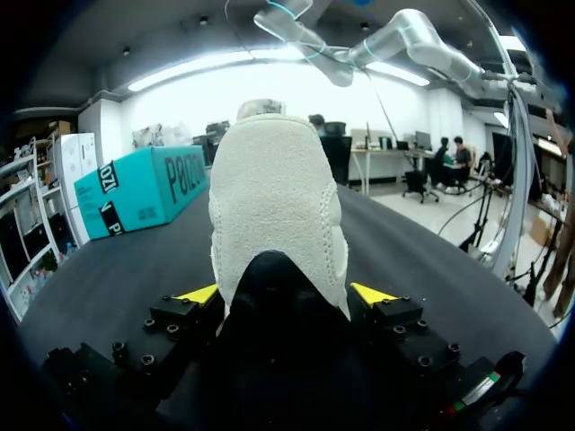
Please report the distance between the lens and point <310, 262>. 7.4 centimetres
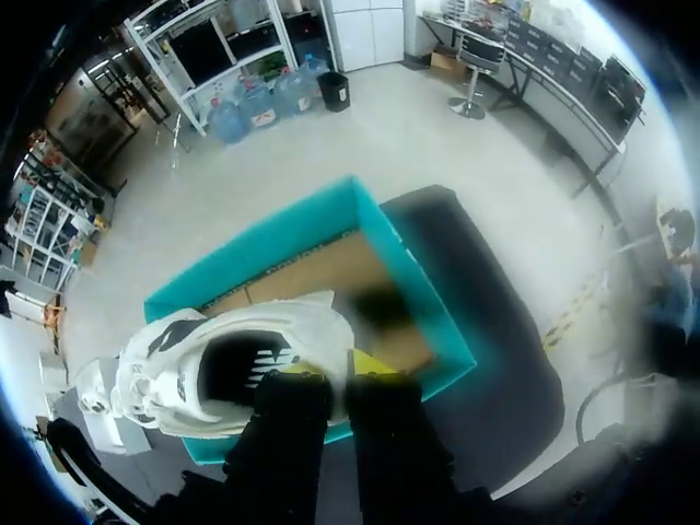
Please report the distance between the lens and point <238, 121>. 157.6 centimetres
